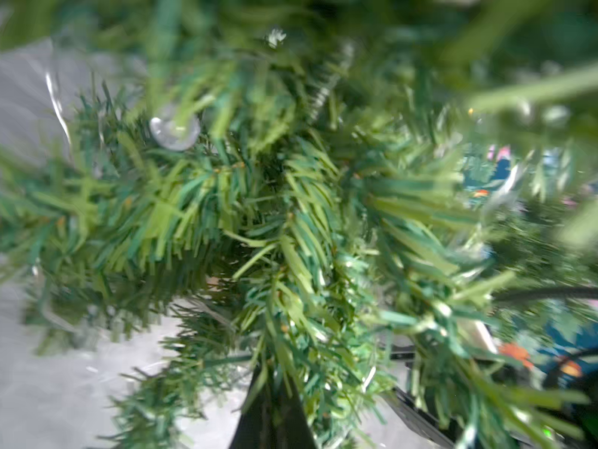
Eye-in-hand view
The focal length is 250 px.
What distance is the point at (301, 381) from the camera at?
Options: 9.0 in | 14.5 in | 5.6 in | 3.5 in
3.5 in
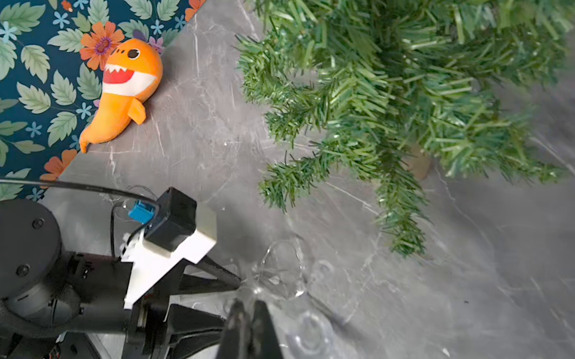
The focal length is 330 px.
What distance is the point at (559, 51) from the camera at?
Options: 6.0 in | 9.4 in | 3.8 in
9.4 in
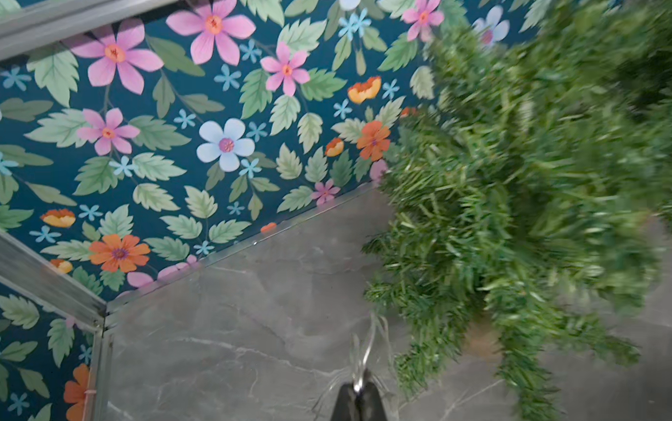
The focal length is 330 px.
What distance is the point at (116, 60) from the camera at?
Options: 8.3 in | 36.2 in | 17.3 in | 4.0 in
17.3 in
